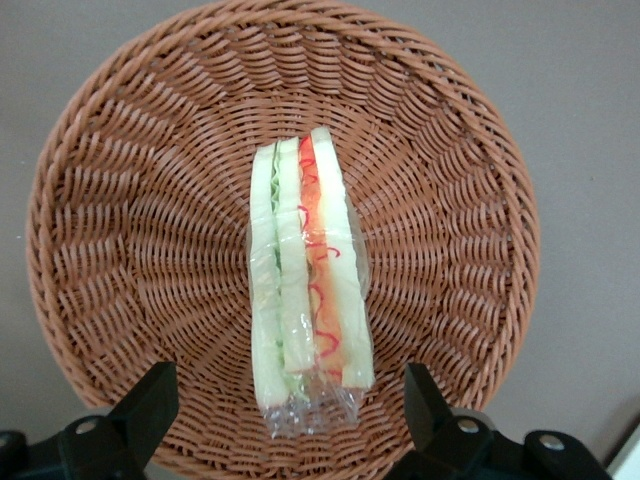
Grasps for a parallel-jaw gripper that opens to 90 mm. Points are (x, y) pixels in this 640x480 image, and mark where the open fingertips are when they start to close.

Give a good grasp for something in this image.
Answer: [[224, 274], [382, 242]]

